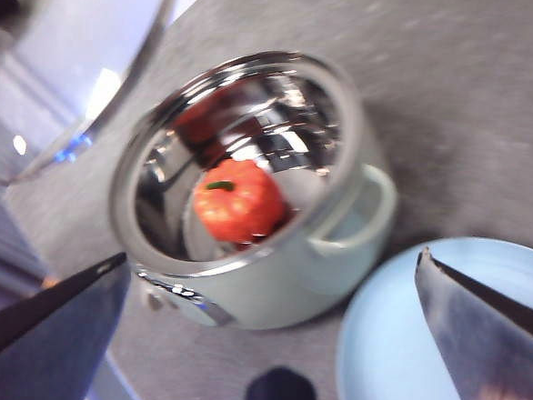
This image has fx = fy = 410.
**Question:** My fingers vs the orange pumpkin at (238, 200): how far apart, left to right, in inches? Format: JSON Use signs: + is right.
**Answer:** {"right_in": -1.2}

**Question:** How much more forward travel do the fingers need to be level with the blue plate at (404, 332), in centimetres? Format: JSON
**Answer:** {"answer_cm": 14.9}

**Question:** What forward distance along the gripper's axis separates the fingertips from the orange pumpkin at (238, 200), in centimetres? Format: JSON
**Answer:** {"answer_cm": 20.6}

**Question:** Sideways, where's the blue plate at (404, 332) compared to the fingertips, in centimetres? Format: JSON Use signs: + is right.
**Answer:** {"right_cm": 10.4}

